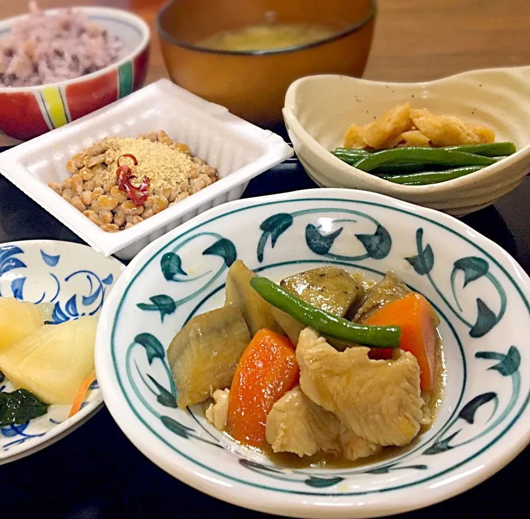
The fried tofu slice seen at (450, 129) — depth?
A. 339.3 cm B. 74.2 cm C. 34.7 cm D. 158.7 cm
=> C.
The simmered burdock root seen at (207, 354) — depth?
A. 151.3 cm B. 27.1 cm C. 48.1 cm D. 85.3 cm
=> B.
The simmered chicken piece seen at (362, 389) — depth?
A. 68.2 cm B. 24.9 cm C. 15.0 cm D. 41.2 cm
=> B.
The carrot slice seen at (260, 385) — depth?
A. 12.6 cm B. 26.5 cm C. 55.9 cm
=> B.
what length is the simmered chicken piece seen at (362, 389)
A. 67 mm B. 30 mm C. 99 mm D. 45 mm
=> D.
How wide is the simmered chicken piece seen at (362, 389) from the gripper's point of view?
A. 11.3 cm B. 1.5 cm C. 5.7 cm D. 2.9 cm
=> D.
